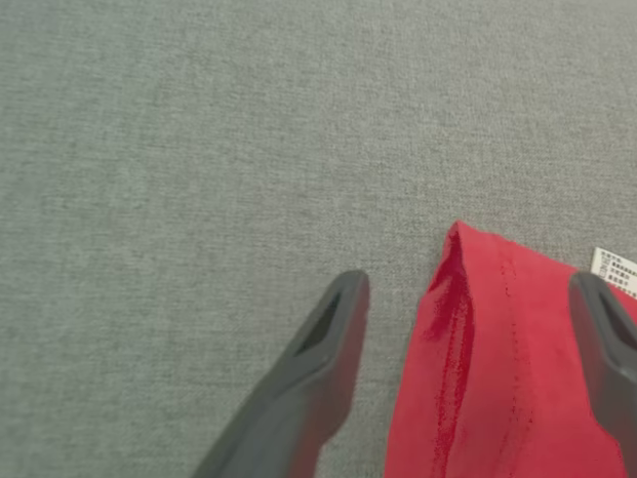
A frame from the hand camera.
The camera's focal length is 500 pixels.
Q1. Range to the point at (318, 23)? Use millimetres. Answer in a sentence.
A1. It's about 213 millimeters away.

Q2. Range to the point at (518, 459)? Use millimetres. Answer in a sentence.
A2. It's about 113 millimeters away.

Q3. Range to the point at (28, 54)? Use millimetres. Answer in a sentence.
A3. It's about 191 millimeters away.

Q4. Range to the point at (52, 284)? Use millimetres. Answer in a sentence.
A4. It's about 158 millimeters away.

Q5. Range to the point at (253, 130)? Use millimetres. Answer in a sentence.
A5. It's about 184 millimeters away.

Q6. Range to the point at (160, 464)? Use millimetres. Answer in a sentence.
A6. It's about 141 millimeters away.

